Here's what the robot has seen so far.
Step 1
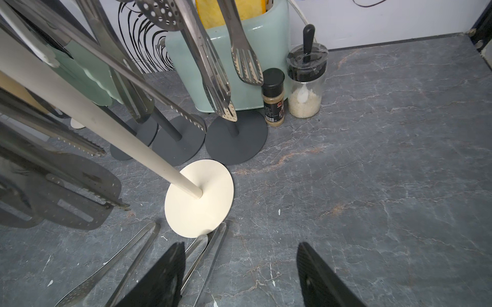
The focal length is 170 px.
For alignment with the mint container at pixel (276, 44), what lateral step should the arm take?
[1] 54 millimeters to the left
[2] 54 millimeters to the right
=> [2]
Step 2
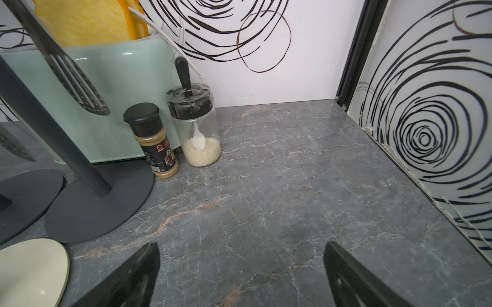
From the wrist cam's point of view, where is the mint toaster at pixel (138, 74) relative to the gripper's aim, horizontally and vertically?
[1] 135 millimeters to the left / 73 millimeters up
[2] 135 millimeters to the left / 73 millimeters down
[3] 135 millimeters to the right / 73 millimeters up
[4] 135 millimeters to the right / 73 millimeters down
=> [1]
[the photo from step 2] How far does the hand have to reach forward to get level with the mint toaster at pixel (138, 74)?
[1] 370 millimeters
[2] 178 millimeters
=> [2]
